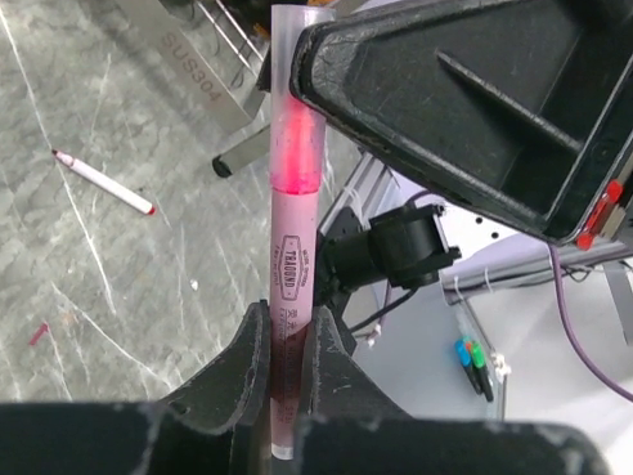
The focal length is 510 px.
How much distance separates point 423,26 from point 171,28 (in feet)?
1.141

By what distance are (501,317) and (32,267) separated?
0.900 m

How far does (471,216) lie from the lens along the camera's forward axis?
49.7cm

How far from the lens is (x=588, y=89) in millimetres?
131

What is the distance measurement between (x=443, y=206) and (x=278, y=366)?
43.5 cm

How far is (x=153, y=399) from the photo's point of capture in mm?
361

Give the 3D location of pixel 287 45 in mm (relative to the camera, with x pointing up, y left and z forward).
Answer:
(39, 6, 104)

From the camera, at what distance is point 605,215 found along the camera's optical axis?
13.1cm

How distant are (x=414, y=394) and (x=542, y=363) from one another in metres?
0.502

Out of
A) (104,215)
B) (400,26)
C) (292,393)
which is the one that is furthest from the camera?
(104,215)

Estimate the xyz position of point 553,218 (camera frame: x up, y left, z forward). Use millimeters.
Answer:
(5, -63, 133)

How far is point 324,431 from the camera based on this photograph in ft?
0.106

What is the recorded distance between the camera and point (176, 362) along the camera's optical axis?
0.387m

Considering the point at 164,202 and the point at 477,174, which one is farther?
the point at 164,202

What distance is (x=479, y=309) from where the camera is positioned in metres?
1.012

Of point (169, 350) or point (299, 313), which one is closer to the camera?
point (299, 313)

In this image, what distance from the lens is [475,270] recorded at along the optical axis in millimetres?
878

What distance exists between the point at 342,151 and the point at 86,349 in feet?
1.614

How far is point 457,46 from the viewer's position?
116 mm

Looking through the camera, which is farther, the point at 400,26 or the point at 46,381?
the point at 46,381

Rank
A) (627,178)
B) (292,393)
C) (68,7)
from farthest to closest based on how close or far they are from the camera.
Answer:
(68,7) → (627,178) → (292,393)

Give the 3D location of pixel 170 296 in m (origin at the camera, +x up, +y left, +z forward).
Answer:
(-0.048, 0.117, 0.403)

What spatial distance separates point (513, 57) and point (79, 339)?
0.312 meters
